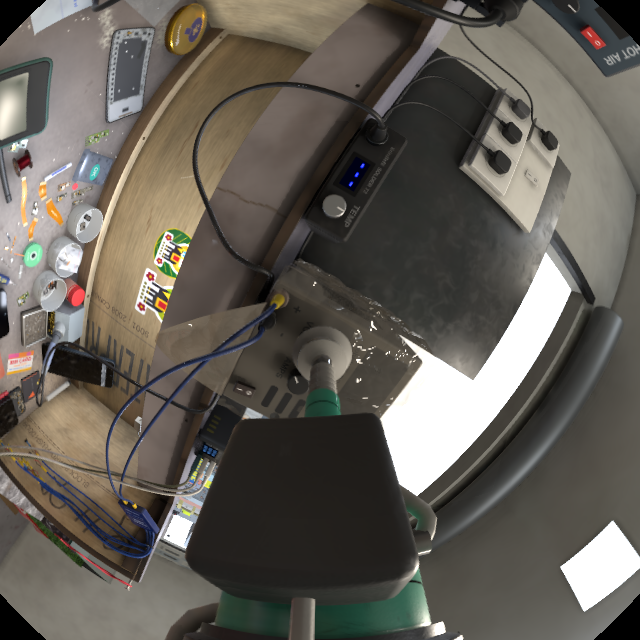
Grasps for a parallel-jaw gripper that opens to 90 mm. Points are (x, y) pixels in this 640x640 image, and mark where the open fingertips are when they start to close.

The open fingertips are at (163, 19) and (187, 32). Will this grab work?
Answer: No

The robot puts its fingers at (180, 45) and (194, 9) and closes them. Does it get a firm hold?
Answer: No

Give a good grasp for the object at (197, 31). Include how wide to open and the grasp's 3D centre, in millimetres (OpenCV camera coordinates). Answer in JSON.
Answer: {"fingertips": [[173, 22], [187, 44]], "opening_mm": 62, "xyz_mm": [-217, -448, 163]}

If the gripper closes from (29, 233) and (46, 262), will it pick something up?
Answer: No

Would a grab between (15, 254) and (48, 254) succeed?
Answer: No

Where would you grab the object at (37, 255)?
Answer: [[26, 236], [39, 270]]

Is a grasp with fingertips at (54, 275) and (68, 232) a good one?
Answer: Yes

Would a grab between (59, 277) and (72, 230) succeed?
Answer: Yes

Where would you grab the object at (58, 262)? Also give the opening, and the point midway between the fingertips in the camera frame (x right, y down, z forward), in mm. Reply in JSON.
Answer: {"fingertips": [[57, 271], [66, 236]], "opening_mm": 61, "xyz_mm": [-419, -107, 247]}

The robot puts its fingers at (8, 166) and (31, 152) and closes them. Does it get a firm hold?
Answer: Yes

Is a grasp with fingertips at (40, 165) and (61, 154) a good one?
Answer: No

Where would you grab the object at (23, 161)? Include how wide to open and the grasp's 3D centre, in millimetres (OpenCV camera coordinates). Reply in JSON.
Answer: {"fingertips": [[17, 146], [24, 177]], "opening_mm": 47, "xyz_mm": [-353, -186, 97]}

